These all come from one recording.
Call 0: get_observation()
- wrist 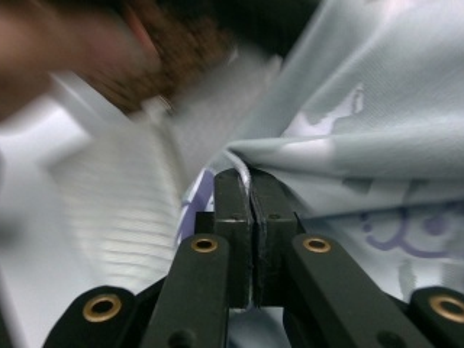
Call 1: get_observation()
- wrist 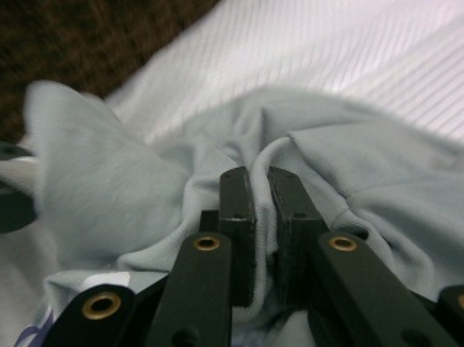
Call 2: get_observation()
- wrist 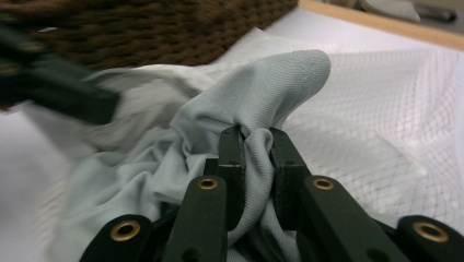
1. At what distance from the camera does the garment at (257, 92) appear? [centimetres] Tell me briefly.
I'd say 9.3 centimeters.
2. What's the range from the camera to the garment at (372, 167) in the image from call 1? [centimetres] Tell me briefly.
11.7 centimeters, roughly.
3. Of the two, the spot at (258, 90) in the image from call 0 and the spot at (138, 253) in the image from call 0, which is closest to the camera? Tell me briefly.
The spot at (138, 253) in the image from call 0 is nearer.
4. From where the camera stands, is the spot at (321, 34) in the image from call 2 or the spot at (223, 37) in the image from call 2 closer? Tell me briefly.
The spot at (223, 37) in the image from call 2 is nearer.
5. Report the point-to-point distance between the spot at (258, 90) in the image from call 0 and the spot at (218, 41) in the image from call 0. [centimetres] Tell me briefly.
Straight line: 5.2 centimeters.
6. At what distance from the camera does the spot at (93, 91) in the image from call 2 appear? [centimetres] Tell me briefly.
Looks like 9.4 centimeters.
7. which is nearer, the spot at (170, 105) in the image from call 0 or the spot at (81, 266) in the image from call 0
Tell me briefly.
The spot at (81, 266) in the image from call 0 sits closer.
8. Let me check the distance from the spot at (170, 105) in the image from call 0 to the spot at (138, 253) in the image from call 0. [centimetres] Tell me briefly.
approx 11.6 centimeters
